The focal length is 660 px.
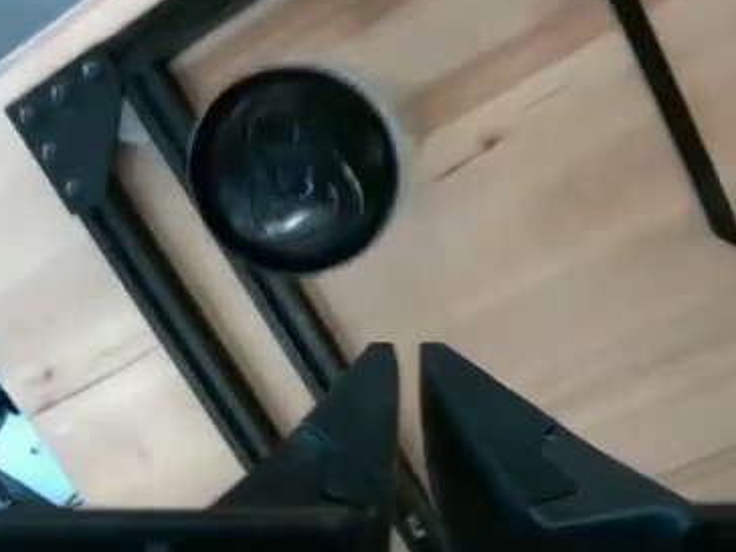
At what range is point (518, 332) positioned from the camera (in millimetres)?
330

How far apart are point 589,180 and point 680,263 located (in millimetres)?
59

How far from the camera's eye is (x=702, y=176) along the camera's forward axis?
0.301 metres

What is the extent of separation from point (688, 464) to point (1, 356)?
14.78 inches

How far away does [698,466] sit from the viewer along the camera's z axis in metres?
0.338

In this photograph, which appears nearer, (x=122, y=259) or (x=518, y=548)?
(x=518, y=548)

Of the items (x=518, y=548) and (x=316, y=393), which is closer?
(x=518, y=548)

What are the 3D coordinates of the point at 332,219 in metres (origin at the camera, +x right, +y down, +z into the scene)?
(-0.009, -0.014, 0.166)

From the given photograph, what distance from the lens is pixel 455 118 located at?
12.04 inches

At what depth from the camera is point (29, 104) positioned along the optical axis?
0.300 metres

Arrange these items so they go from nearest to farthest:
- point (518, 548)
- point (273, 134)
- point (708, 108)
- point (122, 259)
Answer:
point (518, 548) → point (273, 134) → point (708, 108) → point (122, 259)

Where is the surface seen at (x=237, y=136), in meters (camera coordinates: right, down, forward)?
(-0.033, -0.035, 0.163)

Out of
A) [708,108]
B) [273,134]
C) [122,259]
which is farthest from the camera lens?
[122,259]

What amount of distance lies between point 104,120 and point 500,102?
0.604 ft

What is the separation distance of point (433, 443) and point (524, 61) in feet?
0.798

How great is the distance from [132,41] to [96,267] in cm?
12.0

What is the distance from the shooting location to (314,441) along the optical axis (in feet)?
0.233

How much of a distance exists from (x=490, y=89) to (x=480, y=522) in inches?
10.12

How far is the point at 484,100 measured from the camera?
302mm

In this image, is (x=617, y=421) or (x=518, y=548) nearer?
(x=518, y=548)

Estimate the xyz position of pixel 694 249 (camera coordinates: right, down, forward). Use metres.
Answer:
(0.153, -0.012, 0.310)

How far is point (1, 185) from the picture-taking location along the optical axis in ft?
1.103

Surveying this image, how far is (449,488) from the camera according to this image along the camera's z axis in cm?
8.6
